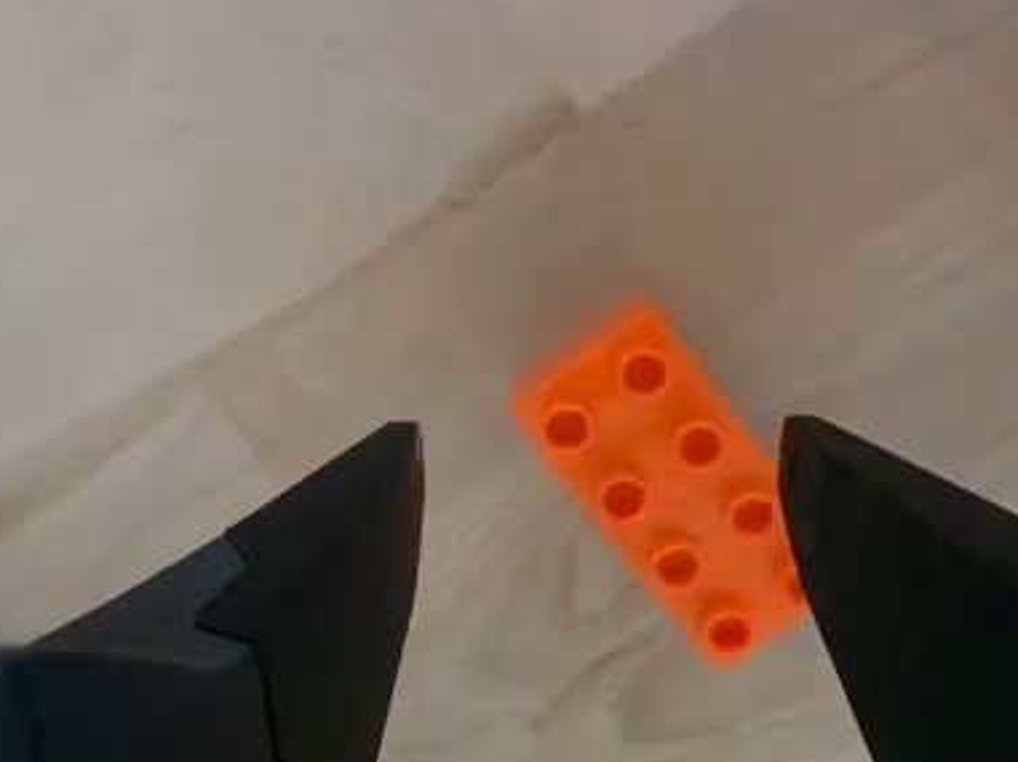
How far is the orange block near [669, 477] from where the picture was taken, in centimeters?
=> 15.0 centimeters
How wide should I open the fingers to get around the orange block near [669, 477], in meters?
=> 0.031 meters
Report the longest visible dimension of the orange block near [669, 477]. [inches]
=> 2.5 inches
